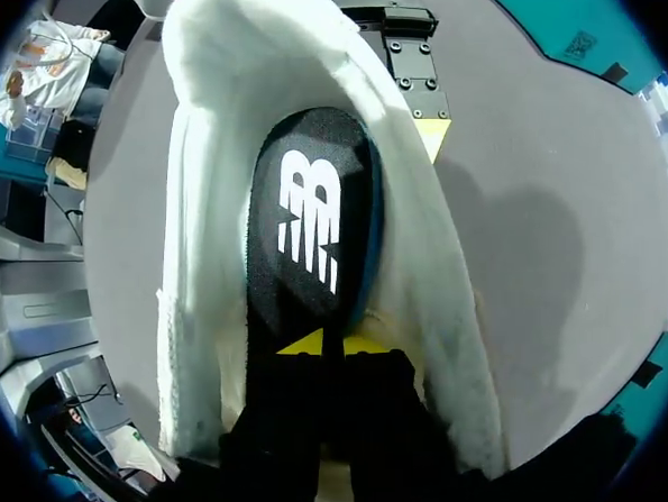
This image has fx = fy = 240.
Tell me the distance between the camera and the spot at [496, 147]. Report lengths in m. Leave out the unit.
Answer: 0.117
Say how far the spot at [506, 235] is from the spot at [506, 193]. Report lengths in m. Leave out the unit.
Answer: 0.026
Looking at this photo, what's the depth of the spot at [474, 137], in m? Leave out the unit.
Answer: 0.120
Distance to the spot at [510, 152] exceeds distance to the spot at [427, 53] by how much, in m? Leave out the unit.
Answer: 0.041
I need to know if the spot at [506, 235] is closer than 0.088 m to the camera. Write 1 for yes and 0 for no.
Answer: 0
